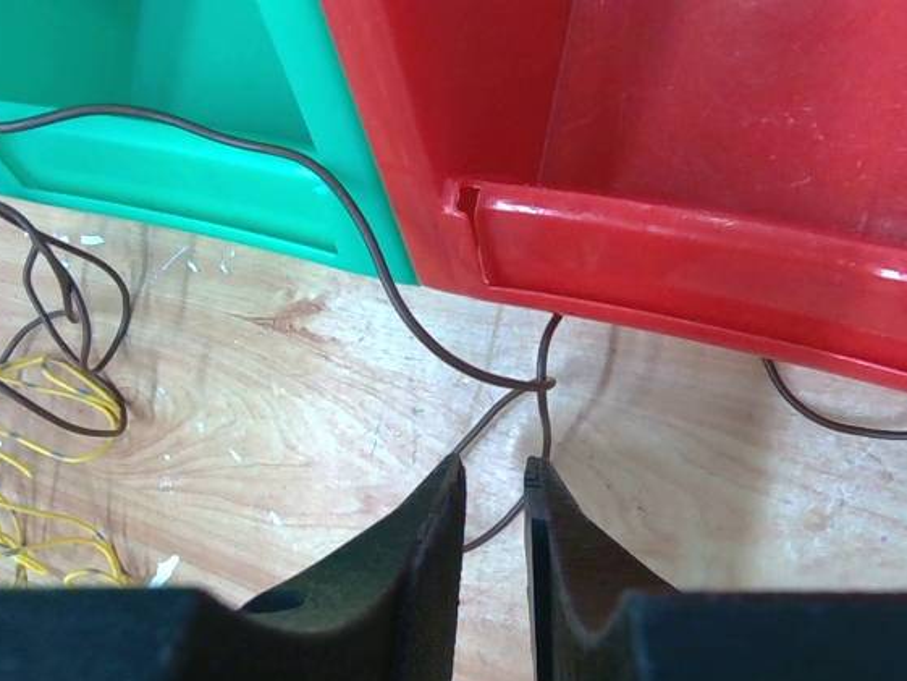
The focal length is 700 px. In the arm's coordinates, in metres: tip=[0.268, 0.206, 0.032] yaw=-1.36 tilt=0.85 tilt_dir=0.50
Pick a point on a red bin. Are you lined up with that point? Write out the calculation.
Red bin: at (817, 146)
Going straight down, the gripper lands at: (528, 460)
Gap right in the image ≈ 0.063 m
Gap up in the image ≈ 0.068 m
Image right, in the arm's axes = (cos(yaw), sin(yaw)) = (cos(-1.36), sin(-1.36)) = (0.209, -0.978)
Image up, in the arm's axes = (-sin(yaw), cos(yaw)) = (0.978, 0.209)
Move = gap right × image right + gap up × image up = 0.063 × (0.209, -0.978) + 0.068 × (0.978, 0.209) = (0.080, -0.047) m
Target = tip + move = (0.268, 0.206) + (0.080, -0.047) = (0.348, 0.159) m
Distance to move = √(0.080² + (-0.047)²) = 0.093 m
Lined up (within 0.02 m)? 0.093 ≥ 0.02, so no
